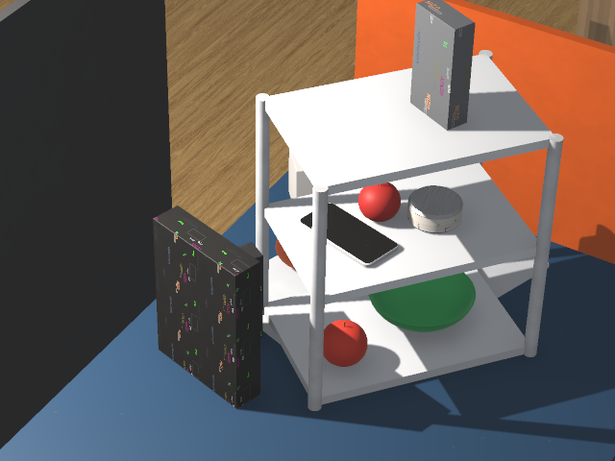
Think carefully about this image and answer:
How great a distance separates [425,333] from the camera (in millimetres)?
2952

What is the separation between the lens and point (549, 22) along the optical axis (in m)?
5.358

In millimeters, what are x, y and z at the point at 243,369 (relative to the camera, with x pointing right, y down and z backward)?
(-97, 210, -2793)

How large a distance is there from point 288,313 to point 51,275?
21.90 inches

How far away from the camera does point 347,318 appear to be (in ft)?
9.772

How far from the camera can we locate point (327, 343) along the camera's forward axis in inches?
112.27

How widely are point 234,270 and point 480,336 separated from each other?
0.482 metres

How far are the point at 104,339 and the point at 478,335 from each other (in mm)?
925

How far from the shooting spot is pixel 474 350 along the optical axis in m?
2.923

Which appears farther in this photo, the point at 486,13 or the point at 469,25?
the point at 486,13

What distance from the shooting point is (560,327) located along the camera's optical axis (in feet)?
9.829

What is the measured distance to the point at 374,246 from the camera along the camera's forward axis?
9.151 feet

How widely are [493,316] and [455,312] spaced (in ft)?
0.210

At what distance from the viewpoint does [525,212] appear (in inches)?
135.17

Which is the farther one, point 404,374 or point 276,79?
point 276,79

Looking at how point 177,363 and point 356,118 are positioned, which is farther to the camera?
point 177,363

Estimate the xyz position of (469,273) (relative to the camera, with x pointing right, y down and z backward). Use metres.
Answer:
(0.270, 0.071, -3.075)
